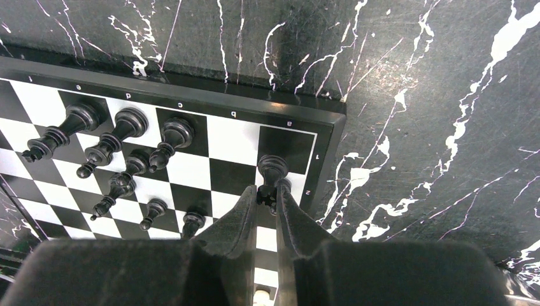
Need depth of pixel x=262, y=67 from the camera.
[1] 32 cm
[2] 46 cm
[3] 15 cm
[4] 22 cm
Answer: 3
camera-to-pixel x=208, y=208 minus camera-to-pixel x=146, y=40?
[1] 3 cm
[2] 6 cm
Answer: 2
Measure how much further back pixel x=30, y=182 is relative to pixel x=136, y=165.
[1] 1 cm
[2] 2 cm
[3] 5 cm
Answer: 3
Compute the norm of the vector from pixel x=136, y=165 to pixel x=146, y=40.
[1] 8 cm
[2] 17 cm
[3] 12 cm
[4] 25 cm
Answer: 1
